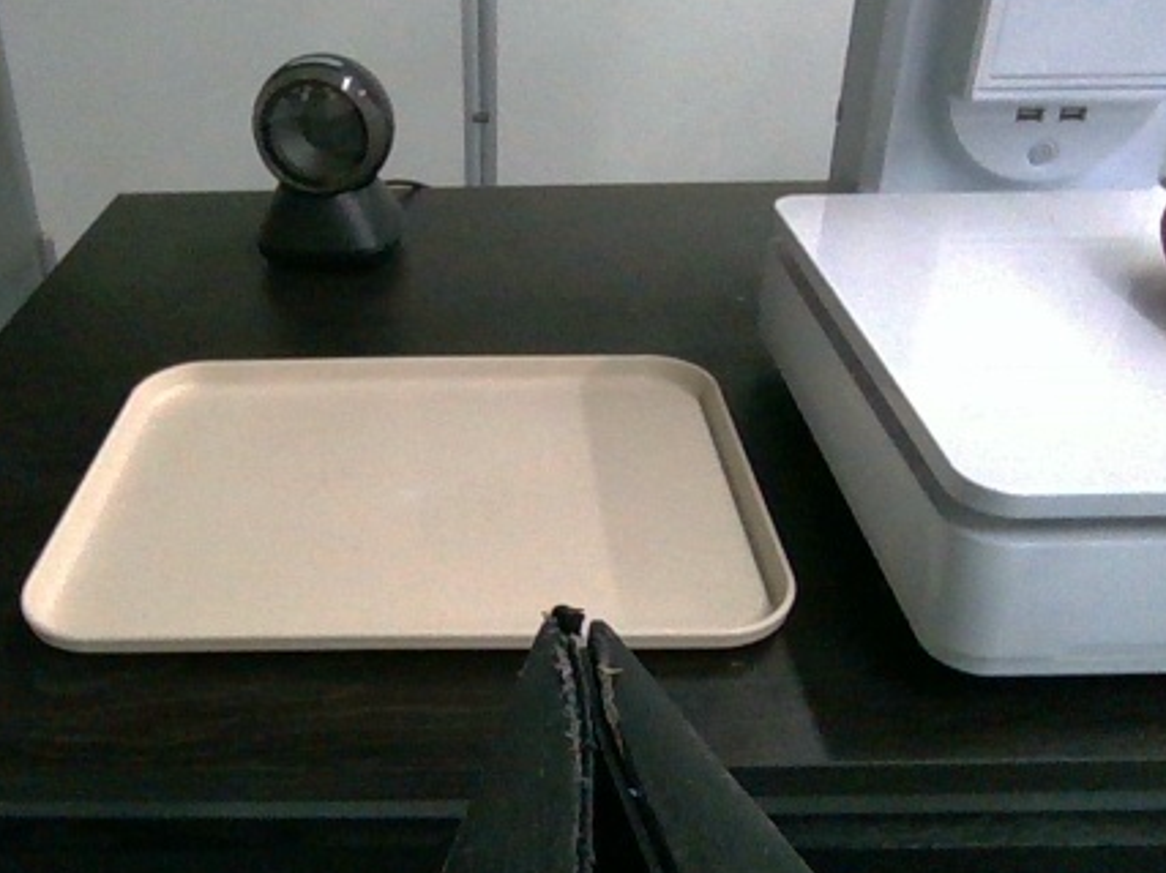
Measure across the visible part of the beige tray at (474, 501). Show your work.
Actual span ≈ 30.1 cm
Edge pixels: (68, 506), (759, 499)
Span in pixels = √((759 − 68)² + (506 − 499)²) = 691 px
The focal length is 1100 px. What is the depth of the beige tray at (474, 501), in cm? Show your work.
Depth = focal length × actual span / span in pixels = 1100 × 30.1 / 691 = 47.9 cm
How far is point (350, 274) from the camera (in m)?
0.728
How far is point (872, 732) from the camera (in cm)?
37.3
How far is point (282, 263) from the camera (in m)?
0.742
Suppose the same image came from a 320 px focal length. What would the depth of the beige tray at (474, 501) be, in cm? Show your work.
Depth = focal length × actual span / span in pixels = 320 × 30.1 / 691 = 13.9 cm
